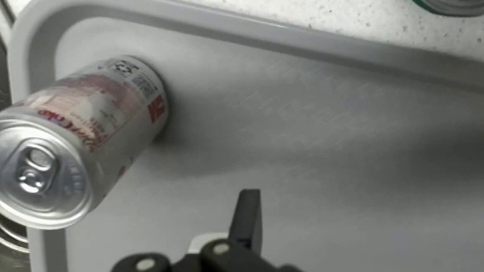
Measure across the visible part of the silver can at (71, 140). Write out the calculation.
Physical span ≈ 5.6 cm
Edges: (43, 90), (103, 198)
Apparent span = sqrt((103 - 43)^2 + (198 - 90)^2) = 124 px
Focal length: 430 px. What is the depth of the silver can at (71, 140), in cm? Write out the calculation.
Distance from the camera = focal length * physical span / apparent span = 430 * 5.6 / 124 = 19.4 cm
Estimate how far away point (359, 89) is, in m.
0.269
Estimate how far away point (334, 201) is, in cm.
30.8
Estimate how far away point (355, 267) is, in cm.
33.5
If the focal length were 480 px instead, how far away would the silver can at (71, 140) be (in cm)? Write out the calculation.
Distance from the camera = focal length * physical span / apparent span = 480 * 5.6 / 124 = 21.7 cm
